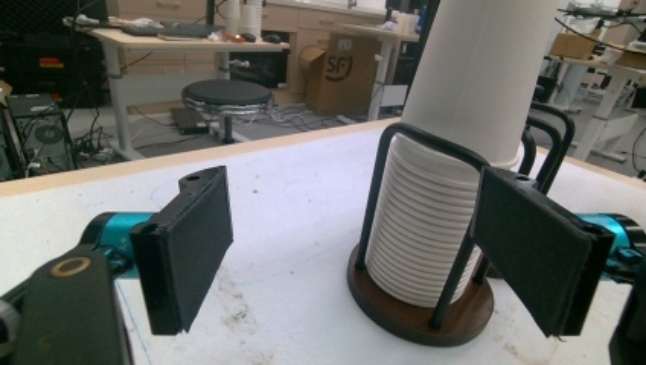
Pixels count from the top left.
Operator: Which is farther from the spot the photo was taken from, the cups at (428,207) or pixel (486,20)?
Robot: cups at (428,207)
Operator: Pixel (613,318) is how far from the camera, in millimeters?
Robot: 250
Operator: What's the range from the camera to pixel (395,213), in millimeters?
Robot: 205
Operator: Any idea how far pixel (395,213) is from the cups at (428,207), in millimeters?
Robot: 23
Operator: More than 4100 millimeters between the camera and pixel (598,145)? (yes/no)
Robot: no
